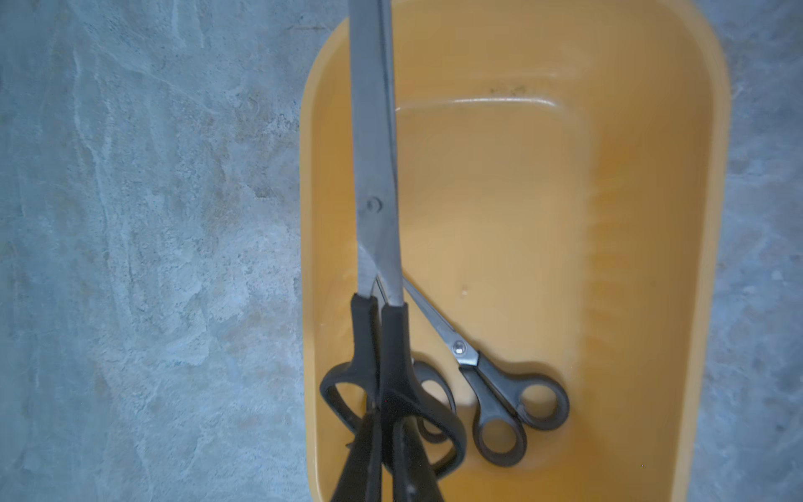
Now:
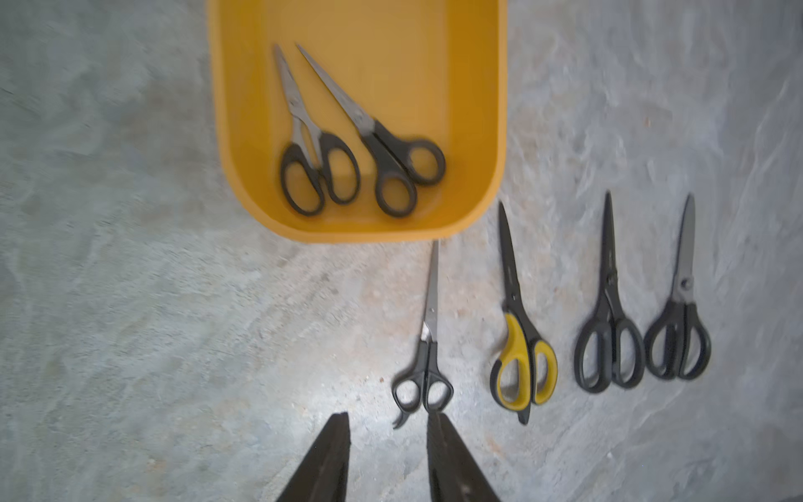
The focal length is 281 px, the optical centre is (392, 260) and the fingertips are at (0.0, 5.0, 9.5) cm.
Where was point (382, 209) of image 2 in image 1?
[481, 452]
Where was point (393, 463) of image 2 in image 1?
out of view
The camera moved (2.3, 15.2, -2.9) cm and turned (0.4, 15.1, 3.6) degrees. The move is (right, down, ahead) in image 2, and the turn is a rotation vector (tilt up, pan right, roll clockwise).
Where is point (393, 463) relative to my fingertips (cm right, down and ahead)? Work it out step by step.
Match in image 1: out of view, so can't triangulate
Depth by eye ≈ 24.2 cm
Right of the camera ≈ 0.1 cm
Down from the camera ≈ 16.3 cm
From the fingertips = (right, down, depth) - fingertips = (0.1, 16.3, 24.2) - (0.0, 5.0, 9.5) = (0.1, 11.3, 14.7) cm
Between the fingers? no
